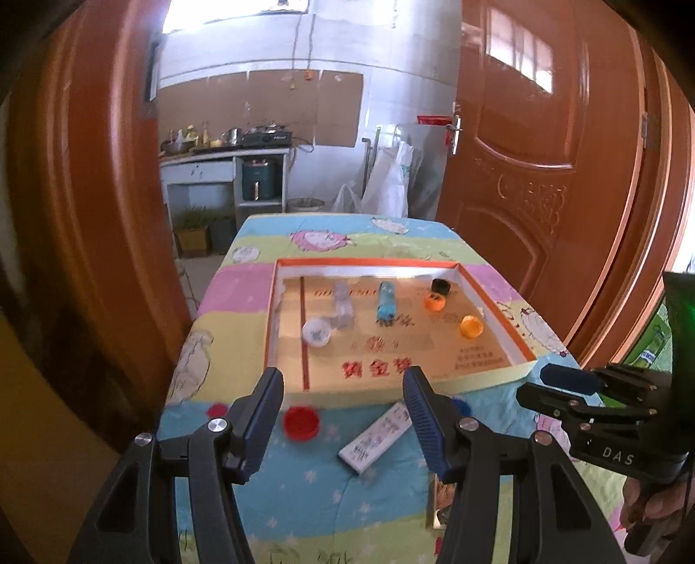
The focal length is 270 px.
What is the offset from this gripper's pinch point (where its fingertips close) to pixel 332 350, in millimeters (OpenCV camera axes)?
(-13, 15, 149)

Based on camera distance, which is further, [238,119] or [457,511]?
[238,119]

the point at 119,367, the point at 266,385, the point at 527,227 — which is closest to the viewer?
the point at 266,385

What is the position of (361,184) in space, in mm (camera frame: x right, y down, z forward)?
(129, -967, 2011)

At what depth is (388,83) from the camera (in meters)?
1.56

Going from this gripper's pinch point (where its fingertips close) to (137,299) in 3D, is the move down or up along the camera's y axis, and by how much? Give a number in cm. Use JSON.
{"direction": "up", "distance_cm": 3.8}

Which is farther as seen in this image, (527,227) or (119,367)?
(527,227)

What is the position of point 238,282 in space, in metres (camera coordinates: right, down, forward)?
(-0.156, -0.031, 0.369)

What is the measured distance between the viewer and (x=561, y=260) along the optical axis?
523 mm

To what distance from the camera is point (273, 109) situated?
5.191ft

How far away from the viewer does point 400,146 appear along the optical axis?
50.19 inches

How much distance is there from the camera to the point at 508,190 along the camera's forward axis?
0.69 metres

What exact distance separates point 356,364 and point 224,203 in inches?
74.88

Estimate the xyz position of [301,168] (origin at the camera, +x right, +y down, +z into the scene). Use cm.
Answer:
(-33.9, -103.4, 184.9)

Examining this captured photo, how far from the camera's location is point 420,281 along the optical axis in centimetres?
41.3

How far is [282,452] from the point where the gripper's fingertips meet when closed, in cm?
11.3

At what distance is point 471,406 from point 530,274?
0.62m

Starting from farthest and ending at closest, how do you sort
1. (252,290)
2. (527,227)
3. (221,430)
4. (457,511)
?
(527,227), (252,290), (221,430), (457,511)

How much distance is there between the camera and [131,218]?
0.16 m

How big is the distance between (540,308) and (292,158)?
1.88 m

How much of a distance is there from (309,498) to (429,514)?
0.307 ft

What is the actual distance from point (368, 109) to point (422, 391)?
2239 millimetres

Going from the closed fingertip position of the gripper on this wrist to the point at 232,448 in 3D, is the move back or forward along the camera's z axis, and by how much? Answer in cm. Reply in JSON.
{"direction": "back", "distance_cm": 6.3}

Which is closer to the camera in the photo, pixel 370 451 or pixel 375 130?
pixel 370 451

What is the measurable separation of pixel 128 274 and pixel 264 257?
0.915ft

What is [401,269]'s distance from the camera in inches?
16.13

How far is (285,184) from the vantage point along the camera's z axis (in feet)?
5.13
